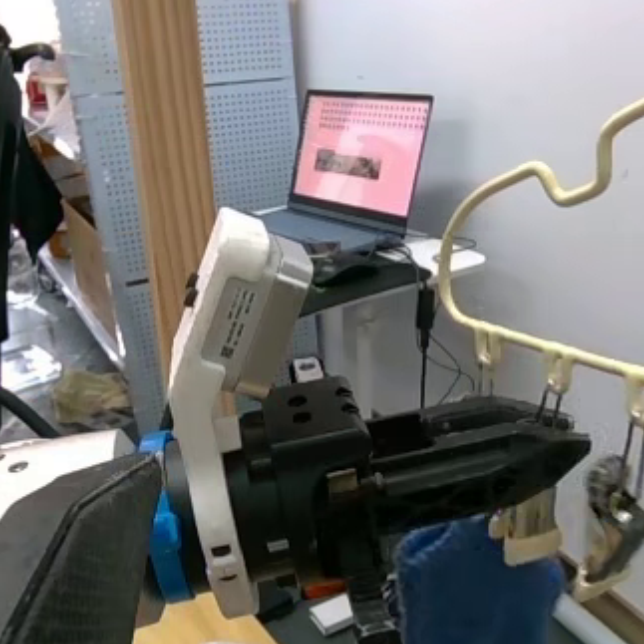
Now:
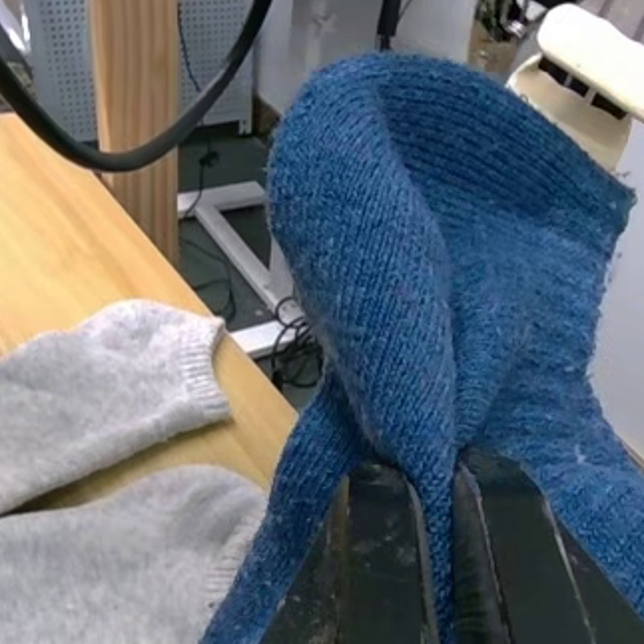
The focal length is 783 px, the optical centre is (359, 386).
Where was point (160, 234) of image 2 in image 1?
hidden
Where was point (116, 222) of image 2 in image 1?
hidden
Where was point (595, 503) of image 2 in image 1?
moved
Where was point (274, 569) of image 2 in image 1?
on the gripper
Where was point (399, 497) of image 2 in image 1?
on the gripper
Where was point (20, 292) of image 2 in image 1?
hidden
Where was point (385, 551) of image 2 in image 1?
on the gripper
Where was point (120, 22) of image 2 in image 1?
hidden
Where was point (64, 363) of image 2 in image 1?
out of view
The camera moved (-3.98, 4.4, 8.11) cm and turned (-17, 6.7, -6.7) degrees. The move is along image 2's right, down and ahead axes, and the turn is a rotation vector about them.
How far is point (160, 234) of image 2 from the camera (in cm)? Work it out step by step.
Match in image 1: hidden, so can't triangulate
Depth by eye ~ 54.1 cm
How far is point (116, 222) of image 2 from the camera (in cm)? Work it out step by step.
Match in image 1: hidden, so can't triangulate
Depth by eye ~ 48.2 cm
